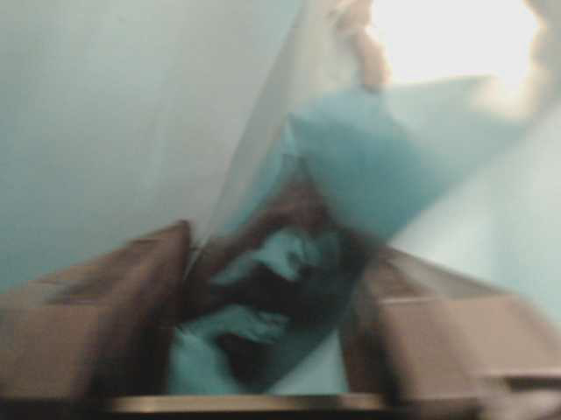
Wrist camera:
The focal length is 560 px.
the surface at (18, 237) or the surface at (125, 90) in front: The surface at (18, 237)
farther object (the surface at (89, 231) | the surface at (170, 41)): The surface at (170, 41)
farther one between the surface at (113, 189) and the surface at (202, 45): The surface at (202, 45)
the surface at (46, 236) distance from lens: 0.19 m
distance the surface at (18, 237) to the surface at (113, 189): 0.04 m
the surface at (170, 41) to the surface at (89, 231) straight line: 0.11 m
